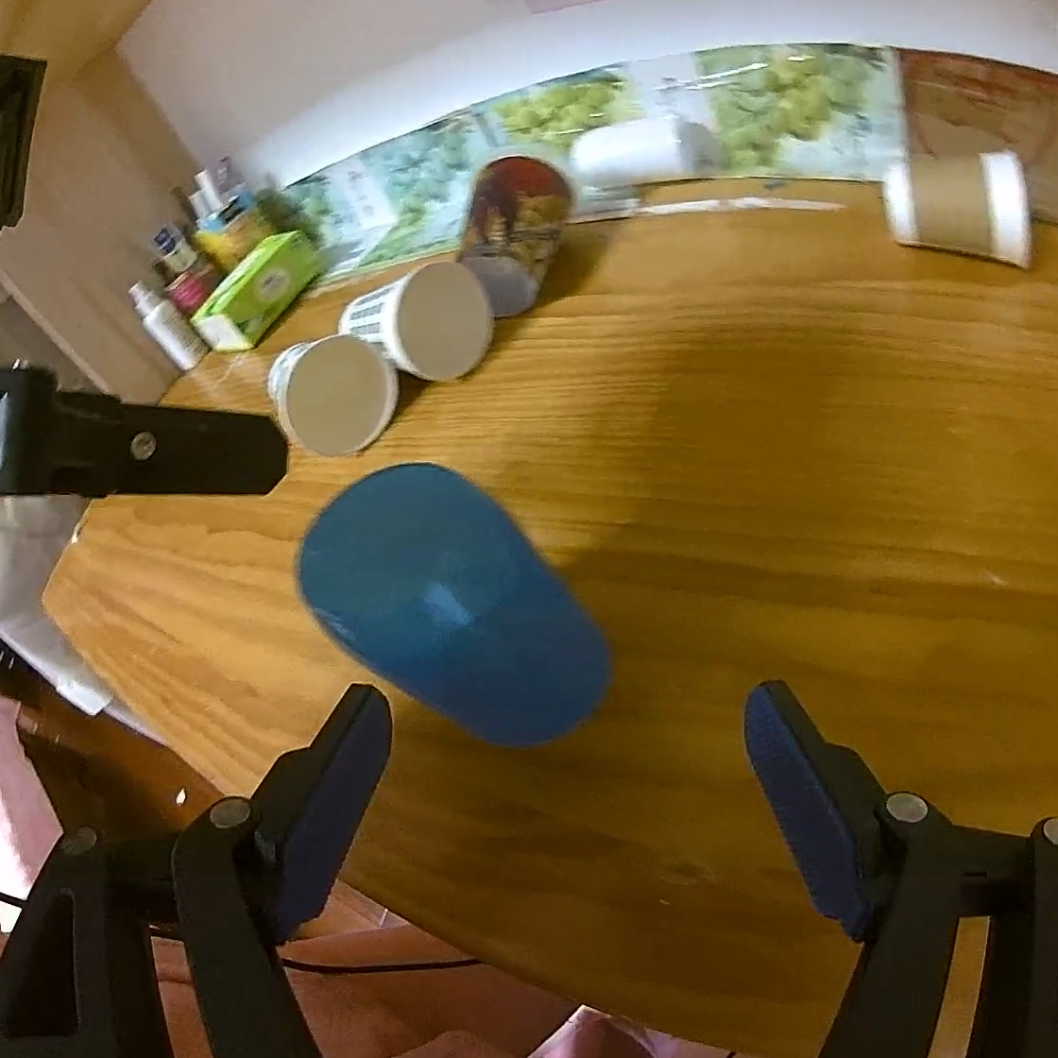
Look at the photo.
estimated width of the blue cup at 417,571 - 5.4 centimetres.
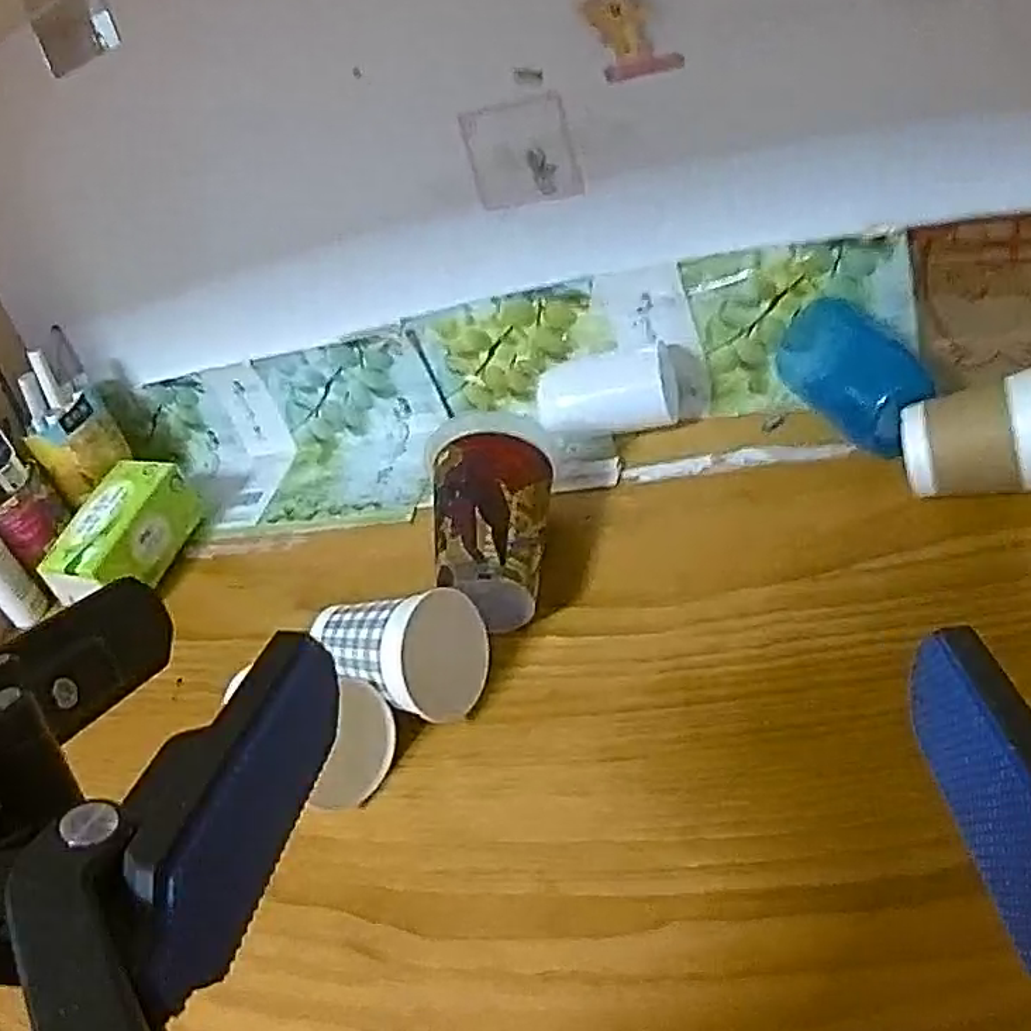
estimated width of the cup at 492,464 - 6.5 centimetres.
